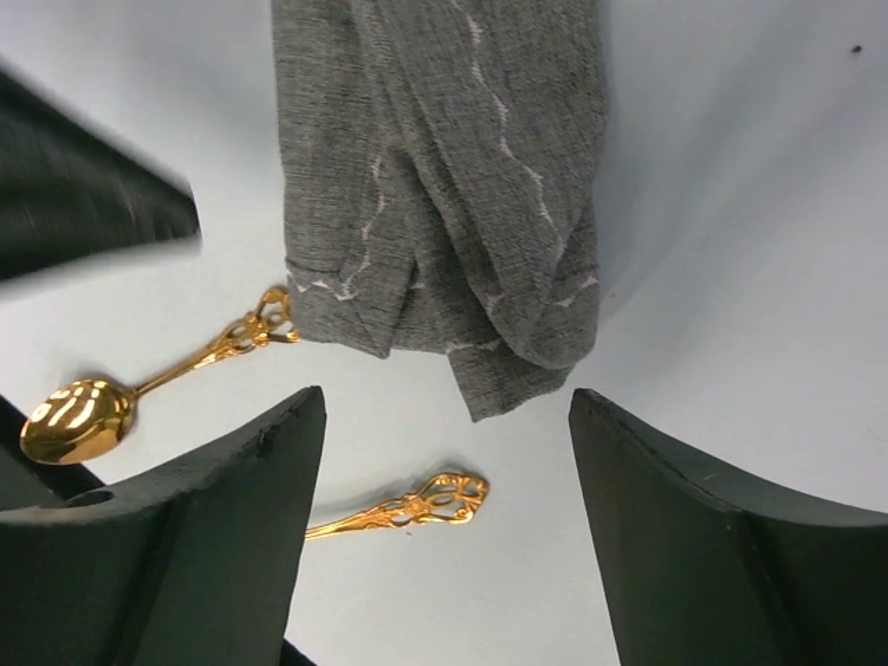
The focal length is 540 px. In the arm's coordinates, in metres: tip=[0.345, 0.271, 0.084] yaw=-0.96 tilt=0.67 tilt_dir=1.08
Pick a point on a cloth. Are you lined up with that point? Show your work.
Cloth: pixel (441, 121)
Where the gripper would land if lowered straight down: (477, 362)
Gap right in the picture ≈ -0.016 m
Gap up in the picture ≈ 0.073 m
Picture right, in the arm's axes = (cos(yaw), sin(yaw)) = (cos(-0.96), sin(-0.96)) = (0.574, -0.819)
Picture up, in the arm's axes = (-sin(yaw), cos(yaw)) = (0.819, 0.574)
Move = gap right × picture right + gap up × picture up = -0.016 × (0.574, -0.819) + 0.073 × (0.819, 0.574) = (0.051, 0.055) m
Target = tip + move = (0.345, 0.271) + (0.051, 0.055) = (0.396, 0.326) m
Length of the move = √(0.051² + 0.055²) = 0.075 m
Lined up (within 0.02 m)? 0.075 ≥ 0.02, so no
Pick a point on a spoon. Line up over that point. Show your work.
Spoon: pixel (85, 419)
Where the gripper would land if lowered straight down: (477, 362)
Gap right in the picture ≈ -0.232 m
Gap up in the picture ≈ -0.070 m
Picture right, in the arm's axes = (cos(yaw), sin(yaw)) = (cos(-0.96), sin(-0.96)) = (0.574, -0.819)
Picture up, in the arm's axes = (-sin(yaw), cos(yaw)) = (0.819, 0.574)
Move = gap right × picture right + gap up × picture up = -0.232 × (0.574, -0.819) + (-0.070) × (0.819, 0.574) = (-0.190, 0.150) m
Target = tip + move = (0.345, 0.271) + (-0.190, 0.150) = (0.155, 0.421) m
Length of the move = √((-0.190)² + 0.150²) = 0.242 m
Lined up before the move (within 0.02 m)? 0.242 ≥ 0.02, so no
